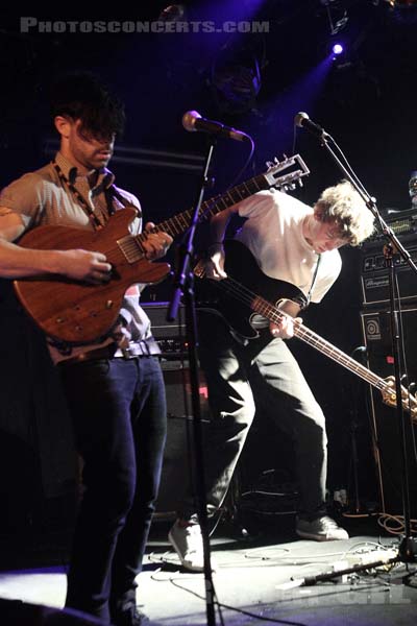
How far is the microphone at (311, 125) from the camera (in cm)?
315.4
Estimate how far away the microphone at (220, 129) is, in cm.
259.0
